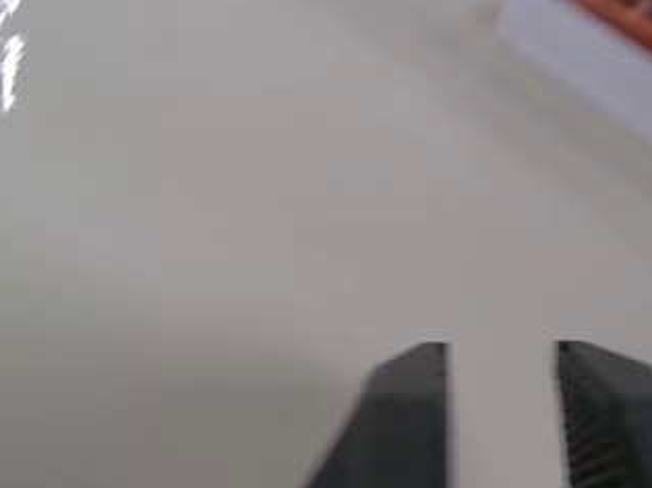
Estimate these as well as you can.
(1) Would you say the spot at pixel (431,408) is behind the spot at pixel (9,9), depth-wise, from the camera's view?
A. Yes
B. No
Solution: B.
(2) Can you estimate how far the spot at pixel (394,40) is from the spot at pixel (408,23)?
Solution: 0.4 inches
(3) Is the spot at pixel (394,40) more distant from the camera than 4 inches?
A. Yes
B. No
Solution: A.
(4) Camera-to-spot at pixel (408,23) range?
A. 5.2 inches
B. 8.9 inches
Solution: B.
